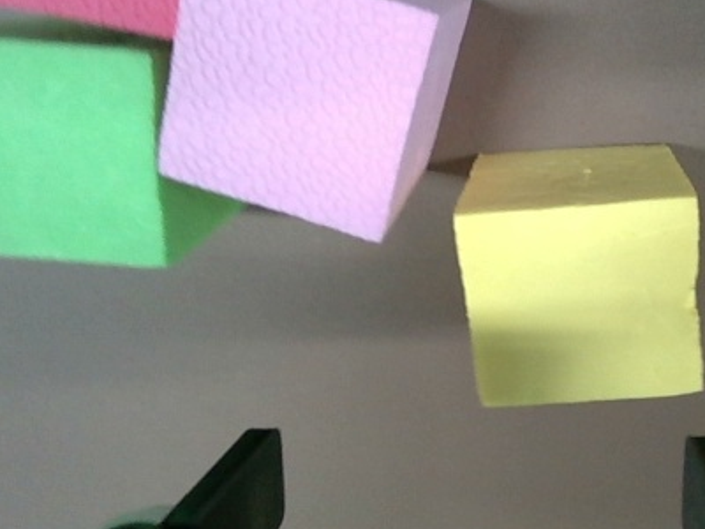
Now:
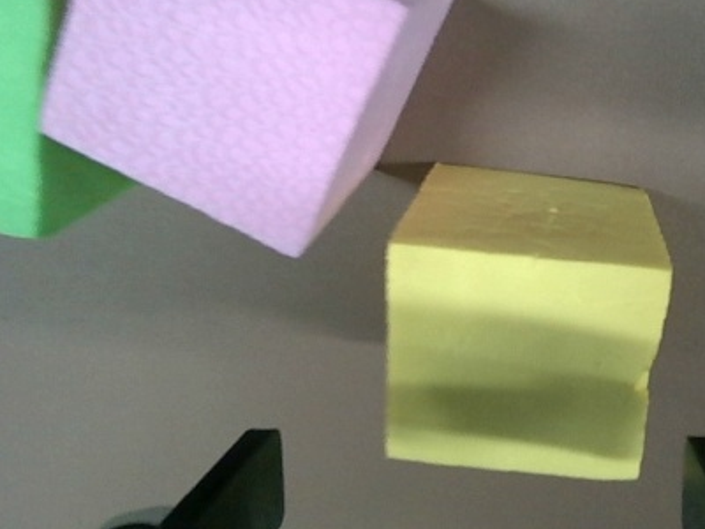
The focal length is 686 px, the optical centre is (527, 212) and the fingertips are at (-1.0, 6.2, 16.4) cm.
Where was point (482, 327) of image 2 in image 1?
[542, 274]
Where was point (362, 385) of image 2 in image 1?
[449, 363]
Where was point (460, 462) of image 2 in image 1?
[543, 401]
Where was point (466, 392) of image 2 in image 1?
[537, 336]
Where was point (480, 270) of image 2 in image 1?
[533, 224]
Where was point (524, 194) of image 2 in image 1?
[560, 164]
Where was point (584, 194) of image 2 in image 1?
[612, 155]
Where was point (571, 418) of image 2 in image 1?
[632, 345]
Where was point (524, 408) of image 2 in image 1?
[589, 342]
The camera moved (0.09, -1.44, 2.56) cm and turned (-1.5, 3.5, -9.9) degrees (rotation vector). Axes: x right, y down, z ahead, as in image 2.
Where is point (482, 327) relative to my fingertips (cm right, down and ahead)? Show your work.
Match in image 1: (542, 274)
Lens distortion: small
Without the rotation = (542, 274) rotated by (1.5, -3.5, 9.9) degrees = (491, 254)
Shift in y = 254 - 327 = -73 px
Pixels from centre = 254 - 212 = 42 px
Depth = (focal length * move down - pixels from centre * move ahead) / shift = (686 * (-1.44) - 42 * 2.56) / (-73) = (-987.84 - 107.52) / (-73) = -1095.36 / (-73) = 15.0 cm
Right of the camera = (x - centre x) * depth / focal length = (482 - 527) * 15.0 / 686 = -1.0 cm
Down from the camera = (y - centre y) * depth / focal length = (327 - 212) * 15.0 / 686 = 2.5 cm
From the fingertips = (right, down, depth) - fingertips = (-1.0, 2.5, 15.0) - (-1.0, 6.2, 16.4) = (0.0, -3.7, -1.4) cm
Is that point where the fingertips would close? no
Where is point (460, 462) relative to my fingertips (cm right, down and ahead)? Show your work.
Match in image 1: (543, 401)
Lens distortion: small
Without the rotation = (543, 401) rotated by (1.5, -3.5, 9.9) degrees = (470, 379)
Shift in y = 379 - 462 = -83 px
Pixels from centre = 379 - 212 = 167 px
Depth = (focal length * move down - pixels from centre * move ahead) / shift = (686 * (-1.44) - 167 * 2.56) / (-83) = (-987.84 - 427.52) / (-83) = -1415.36 / (-83) = 17.1 cm
Right of the camera = (x - centre x) * depth / focal length = (460 - 527) * 17.1 / 686 = -1.7 cm
Down from the camera = (y - centre y) * depth / focal length = (462 - 212) * 17.1 / 686 = 6.2 cm
From the fingertips = (right, down, depth) - fingertips = (-1.7, 6.2, 17.1) - (-1.0, 6.2, 16.4) = (-0.7, 0.0, 0.7) cm
Is that point where the fingertips would close? maybe
